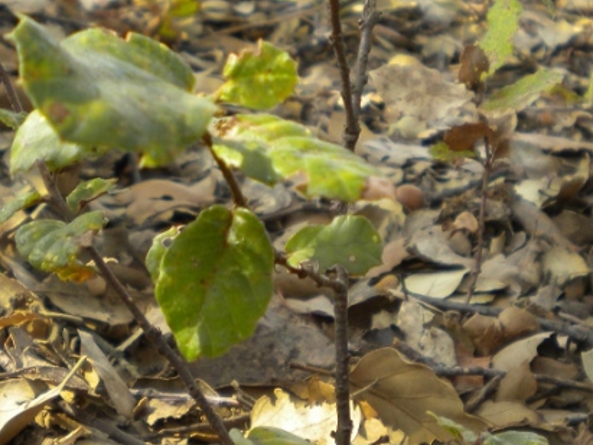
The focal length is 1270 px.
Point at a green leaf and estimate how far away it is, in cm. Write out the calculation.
Position in the image: (111, 90)
Edges: (15, 44), (207, 127)
Size in pixels = √((207 - 15)² + (127 - 44)²) = 209 px
Real size ≈ 3.7 cm
Depth = focal length · real size / size in pixels = 1270 · 3.7 / 209 = 22.5 cm
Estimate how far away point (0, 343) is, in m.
0.451
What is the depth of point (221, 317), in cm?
26.3
